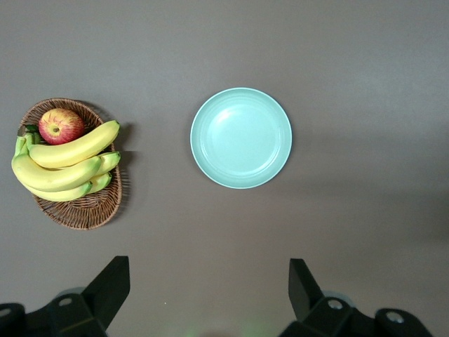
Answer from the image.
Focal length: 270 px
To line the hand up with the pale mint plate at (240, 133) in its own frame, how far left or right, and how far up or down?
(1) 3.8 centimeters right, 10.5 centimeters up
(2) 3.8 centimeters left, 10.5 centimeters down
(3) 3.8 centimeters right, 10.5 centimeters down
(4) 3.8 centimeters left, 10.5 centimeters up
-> 1
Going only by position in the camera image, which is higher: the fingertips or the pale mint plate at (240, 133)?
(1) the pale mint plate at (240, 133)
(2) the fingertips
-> 1
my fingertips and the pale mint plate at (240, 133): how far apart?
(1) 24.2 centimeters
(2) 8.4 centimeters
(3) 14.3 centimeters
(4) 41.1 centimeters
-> 4
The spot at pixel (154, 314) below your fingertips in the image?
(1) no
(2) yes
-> 2
